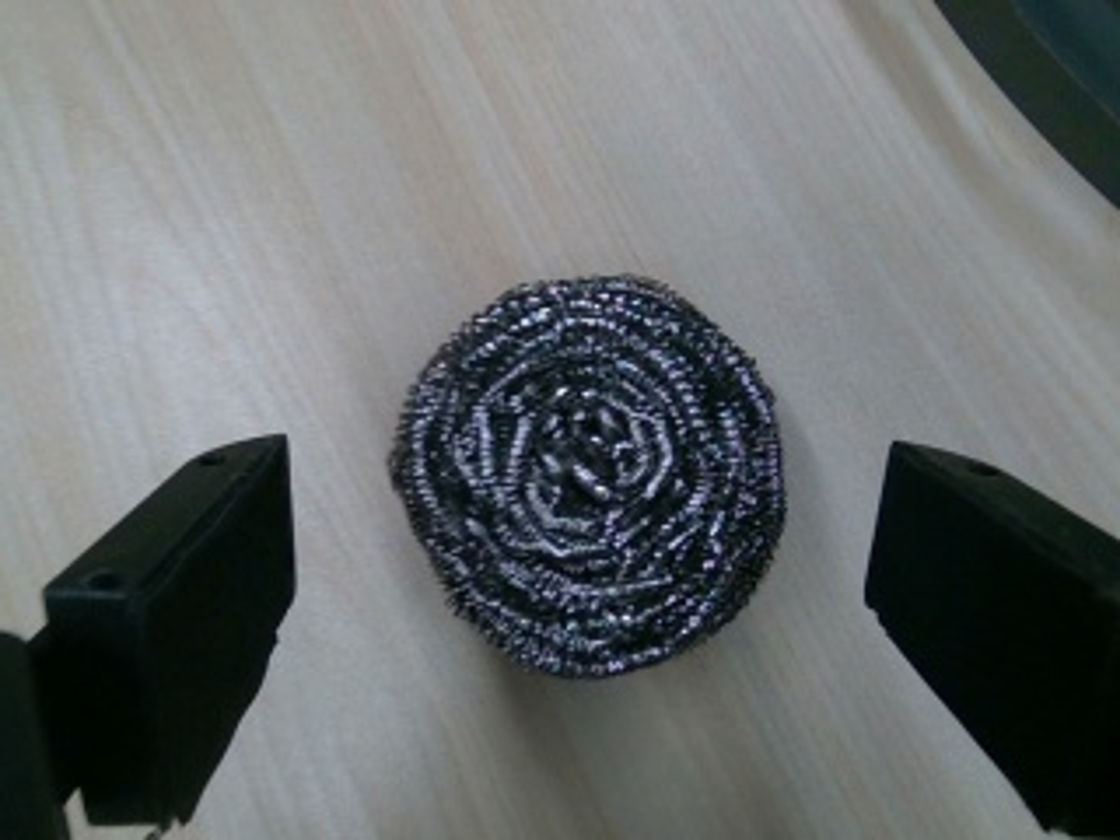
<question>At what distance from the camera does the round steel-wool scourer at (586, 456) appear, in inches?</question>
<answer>Approx. 4.2 inches</answer>
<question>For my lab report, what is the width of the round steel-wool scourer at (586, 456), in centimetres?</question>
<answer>Approx. 5.4 centimetres</answer>
